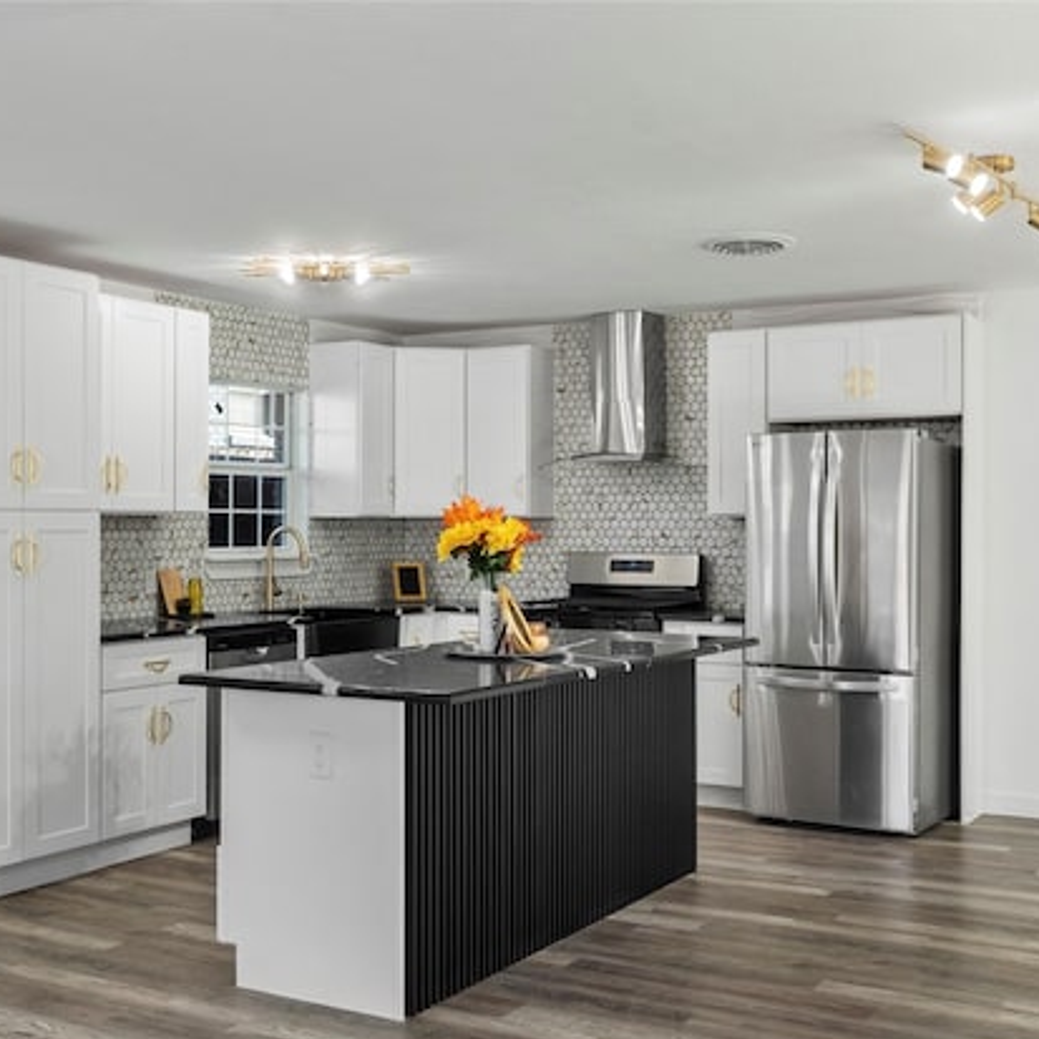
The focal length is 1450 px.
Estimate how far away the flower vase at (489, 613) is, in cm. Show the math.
Endpoints: (489, 582), (489, 654)
True size ≈ 23.5 cm
Size in pixels = 654 - 582 = 72 px
Depth = focal length × true size / size in pixels = 1450 × 23.5 / 72 = 473.3 cm
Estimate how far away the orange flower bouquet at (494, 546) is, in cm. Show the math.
Endpoints: (440, 518), (523, 562)
True size ≈ 30.0 cm
Size in pixels = √((523 - 440)² + (562 - 518)²) = 94 px
Depth = focal length × true size / size in pixels = 1450 × 30.0 / 94 = 462.8 cm
